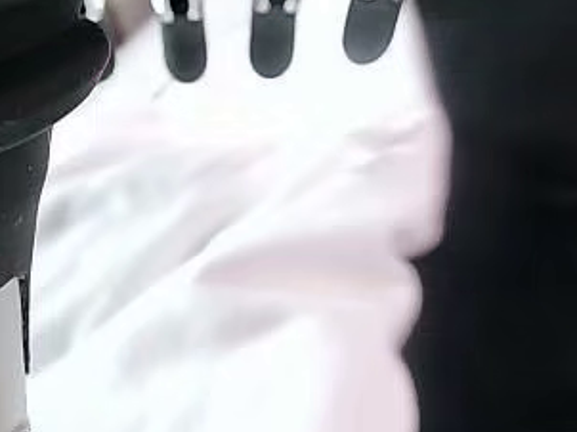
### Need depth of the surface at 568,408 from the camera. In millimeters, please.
173 mm

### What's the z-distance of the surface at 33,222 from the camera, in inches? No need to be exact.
3 in

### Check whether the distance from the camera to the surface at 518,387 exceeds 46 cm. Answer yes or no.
No

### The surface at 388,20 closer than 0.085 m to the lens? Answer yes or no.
No

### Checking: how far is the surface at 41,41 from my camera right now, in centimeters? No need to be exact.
6 cm

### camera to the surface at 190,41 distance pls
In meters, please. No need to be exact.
0.18 m

